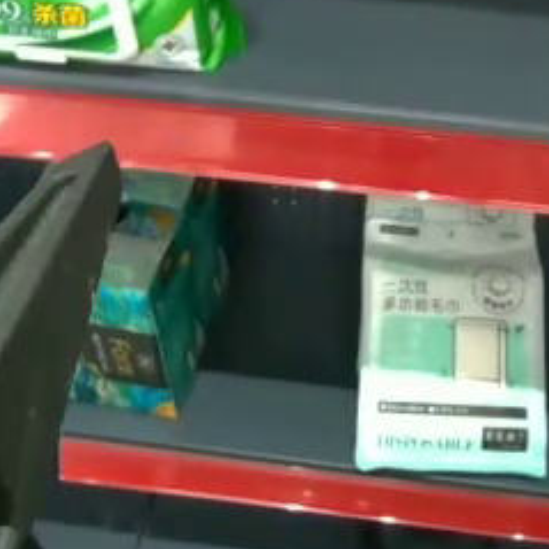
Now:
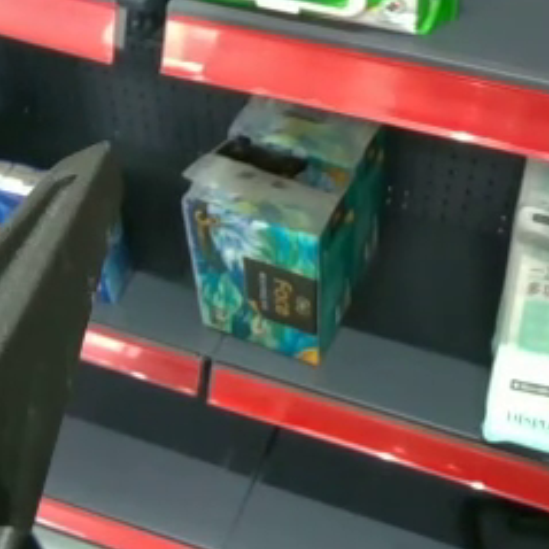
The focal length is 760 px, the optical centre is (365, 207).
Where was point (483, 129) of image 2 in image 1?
[296, 170]
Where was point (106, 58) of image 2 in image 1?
out of view
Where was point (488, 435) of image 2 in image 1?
[361, 463]
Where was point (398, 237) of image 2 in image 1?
[250, 264]
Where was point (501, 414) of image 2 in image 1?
[372, 440]
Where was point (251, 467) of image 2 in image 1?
[134, 524]
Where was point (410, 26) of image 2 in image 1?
[194, 63]
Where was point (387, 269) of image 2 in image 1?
[241, 301]
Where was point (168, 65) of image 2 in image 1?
out of view
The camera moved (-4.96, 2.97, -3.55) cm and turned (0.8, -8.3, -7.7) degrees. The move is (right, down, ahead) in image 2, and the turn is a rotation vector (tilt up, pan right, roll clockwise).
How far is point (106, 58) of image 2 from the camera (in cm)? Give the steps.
Match in image 1: out of view, so can't triangulate
Estimated depth: about 48.1 cm
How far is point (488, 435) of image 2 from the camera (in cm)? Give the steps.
Match in image 1: (361, 463)
Lens distortion: small
Corrected for the turn = (361, 463) rotated by (-0.8, 8.3, 7.7) degrees = (436, 481)
Disparity in x = 436 - 488 = -52 px
Pixels from centre = 436 - 365 = 71 px
Depth = (focal length * move right - pixels from centre * move ahead) / disparity = (760 * (-4.96) - 71 * (-3.55)) / (-52) = (-3769.6 - (-252.05)) / (-52) = -3517.55 / (-52) = 67.6 cm
